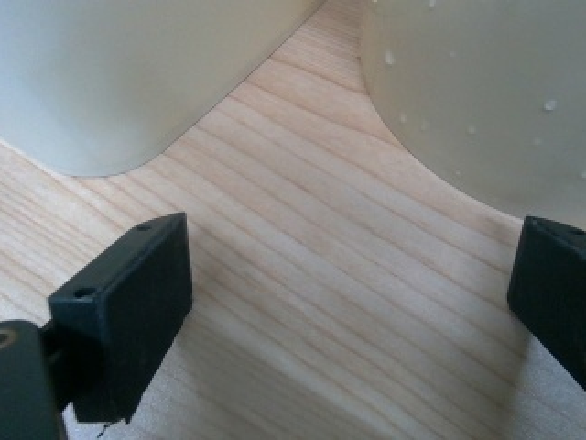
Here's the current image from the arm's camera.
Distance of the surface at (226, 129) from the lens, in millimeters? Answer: about 127 mm
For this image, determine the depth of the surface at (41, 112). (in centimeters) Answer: about 9.5 cm
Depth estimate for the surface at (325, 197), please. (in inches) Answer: about 4.5 in
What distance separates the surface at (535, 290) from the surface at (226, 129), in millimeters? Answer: about 96 mm
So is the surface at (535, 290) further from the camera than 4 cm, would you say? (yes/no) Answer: yes
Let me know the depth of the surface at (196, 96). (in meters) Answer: about 0.122 m
